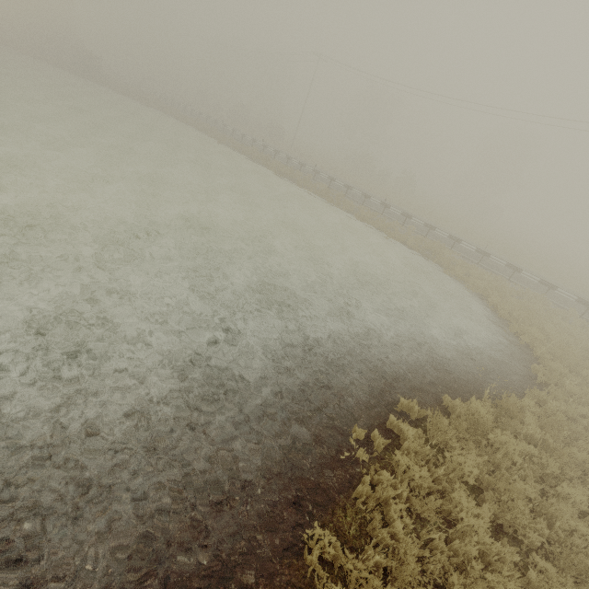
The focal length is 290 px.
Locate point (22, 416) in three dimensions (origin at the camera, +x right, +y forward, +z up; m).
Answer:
(-3.94, 4.27, -1.77)

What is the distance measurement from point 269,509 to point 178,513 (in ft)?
3.99

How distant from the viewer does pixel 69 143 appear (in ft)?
54.0

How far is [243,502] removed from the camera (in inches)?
163

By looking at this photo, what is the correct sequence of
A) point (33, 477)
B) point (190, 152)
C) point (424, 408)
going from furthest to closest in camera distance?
point (190, 152) → point (424, 408) → point (33, 477)

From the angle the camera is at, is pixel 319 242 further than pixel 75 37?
No

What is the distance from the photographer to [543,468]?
6.12m

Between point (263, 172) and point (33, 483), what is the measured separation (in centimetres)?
2603

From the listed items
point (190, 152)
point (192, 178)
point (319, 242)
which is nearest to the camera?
point (319, 242)

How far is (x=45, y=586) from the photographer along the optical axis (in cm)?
299

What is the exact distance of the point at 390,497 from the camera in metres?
4.52

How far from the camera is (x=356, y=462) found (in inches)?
204

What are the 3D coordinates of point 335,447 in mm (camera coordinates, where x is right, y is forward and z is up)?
(736, 5293, -2754)

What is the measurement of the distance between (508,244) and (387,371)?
3237cm

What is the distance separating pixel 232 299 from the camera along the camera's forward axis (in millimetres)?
8359

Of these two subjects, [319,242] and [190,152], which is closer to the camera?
[319,242]

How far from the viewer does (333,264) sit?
43.1 ft

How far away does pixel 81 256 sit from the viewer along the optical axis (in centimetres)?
805

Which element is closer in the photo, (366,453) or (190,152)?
(366,453)

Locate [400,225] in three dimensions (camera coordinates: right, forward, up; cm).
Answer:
(808, 2238, 521)
